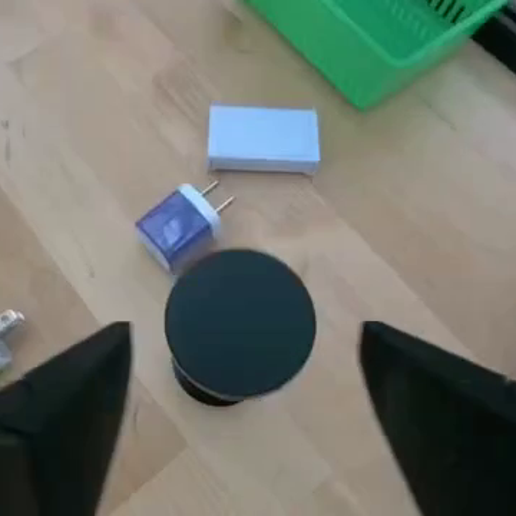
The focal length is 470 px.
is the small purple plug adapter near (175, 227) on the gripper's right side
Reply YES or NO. NO.
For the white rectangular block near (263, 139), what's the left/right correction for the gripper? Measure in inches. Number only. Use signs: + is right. 0.9
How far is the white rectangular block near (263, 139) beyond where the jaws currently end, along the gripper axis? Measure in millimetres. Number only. 169
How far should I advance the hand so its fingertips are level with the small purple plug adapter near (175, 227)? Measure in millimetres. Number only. 122
